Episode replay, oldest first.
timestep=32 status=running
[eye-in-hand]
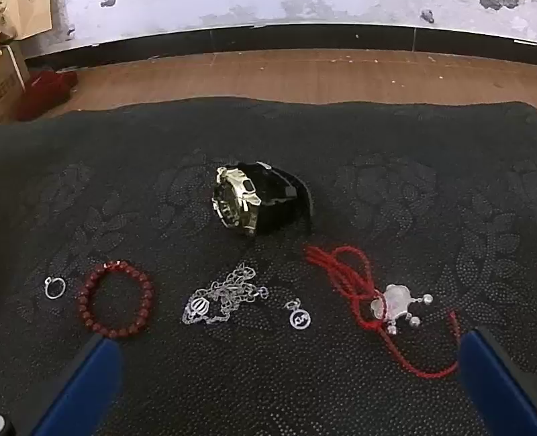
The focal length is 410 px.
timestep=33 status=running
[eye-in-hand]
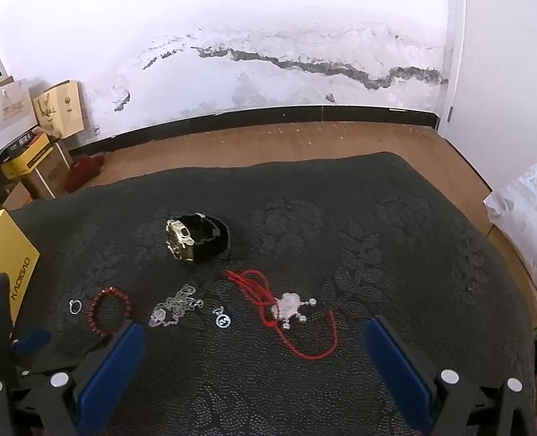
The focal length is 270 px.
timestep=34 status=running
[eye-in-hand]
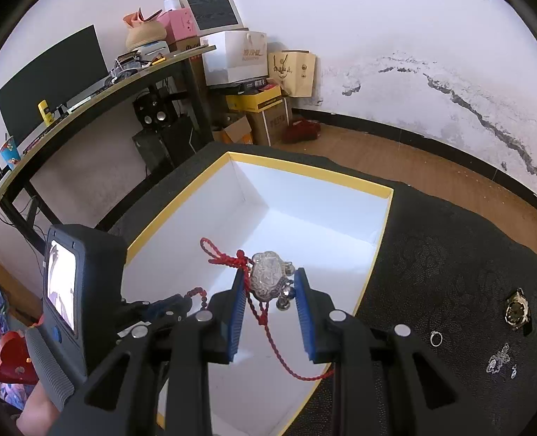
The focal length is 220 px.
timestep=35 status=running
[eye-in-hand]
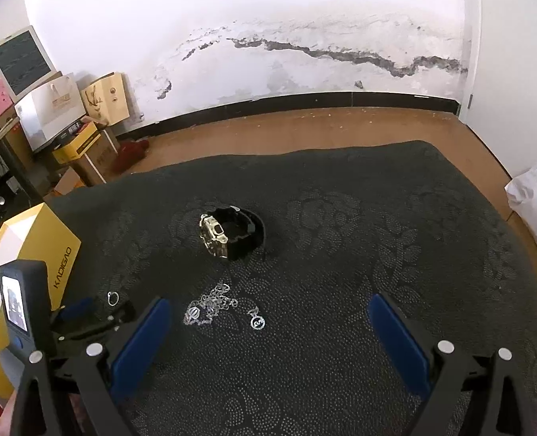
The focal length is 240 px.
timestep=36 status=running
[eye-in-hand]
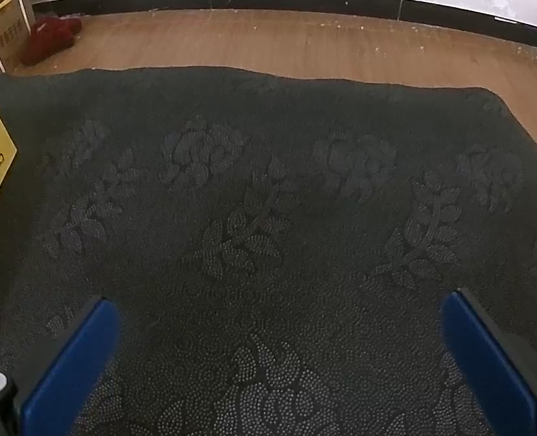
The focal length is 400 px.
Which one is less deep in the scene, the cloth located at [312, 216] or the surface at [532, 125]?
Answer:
cloth located at [312, 216]
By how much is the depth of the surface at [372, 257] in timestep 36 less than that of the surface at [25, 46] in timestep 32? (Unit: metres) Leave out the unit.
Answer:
1.20
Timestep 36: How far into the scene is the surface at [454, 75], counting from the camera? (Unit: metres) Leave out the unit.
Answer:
1.26
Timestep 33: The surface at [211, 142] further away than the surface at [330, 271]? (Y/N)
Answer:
Y
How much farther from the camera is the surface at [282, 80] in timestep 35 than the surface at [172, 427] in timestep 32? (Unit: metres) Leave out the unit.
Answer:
1.07
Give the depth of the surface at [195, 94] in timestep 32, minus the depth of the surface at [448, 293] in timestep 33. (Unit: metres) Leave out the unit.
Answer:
1.11
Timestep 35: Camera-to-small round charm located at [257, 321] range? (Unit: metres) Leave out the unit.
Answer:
0.22
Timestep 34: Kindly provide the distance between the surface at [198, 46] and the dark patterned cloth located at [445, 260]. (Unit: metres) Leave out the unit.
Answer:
1.48
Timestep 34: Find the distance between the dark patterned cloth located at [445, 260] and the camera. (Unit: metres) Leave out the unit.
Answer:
0.24
